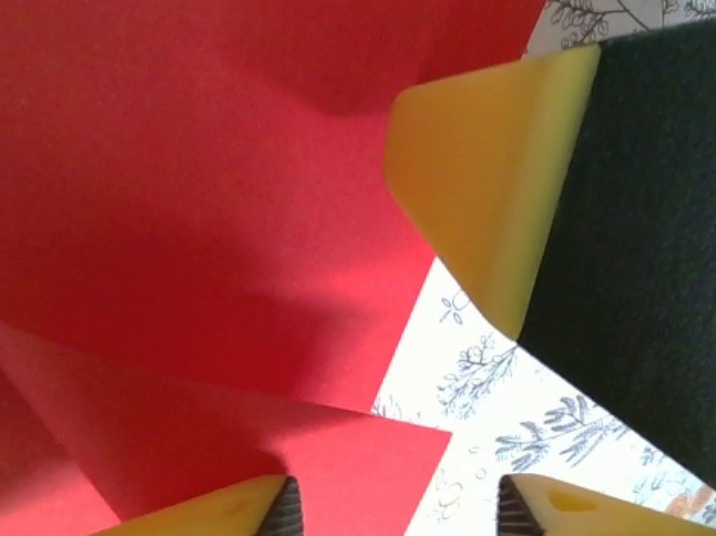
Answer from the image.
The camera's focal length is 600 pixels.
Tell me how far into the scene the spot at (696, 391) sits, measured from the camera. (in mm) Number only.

65

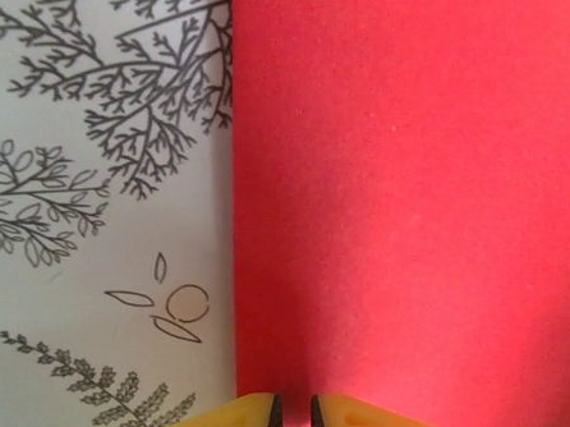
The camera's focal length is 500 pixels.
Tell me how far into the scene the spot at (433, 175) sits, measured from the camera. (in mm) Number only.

91

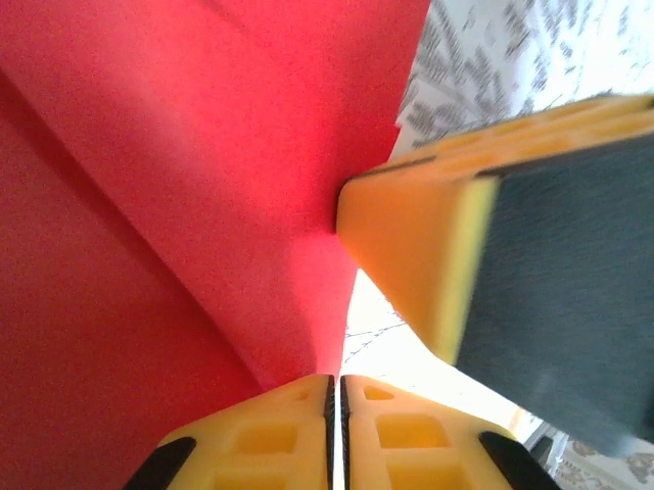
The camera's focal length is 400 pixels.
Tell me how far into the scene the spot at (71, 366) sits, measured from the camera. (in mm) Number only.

61

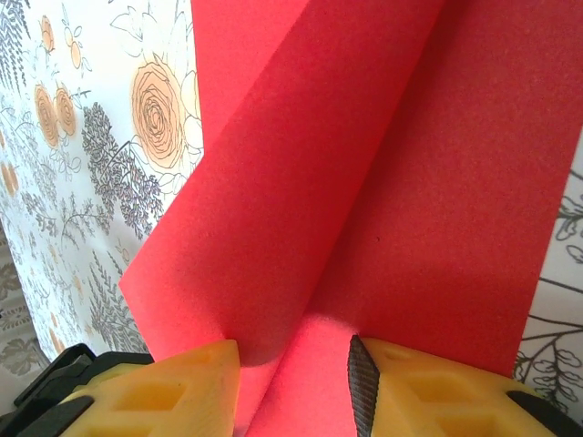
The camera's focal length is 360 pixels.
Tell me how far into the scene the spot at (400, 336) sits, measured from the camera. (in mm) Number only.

80

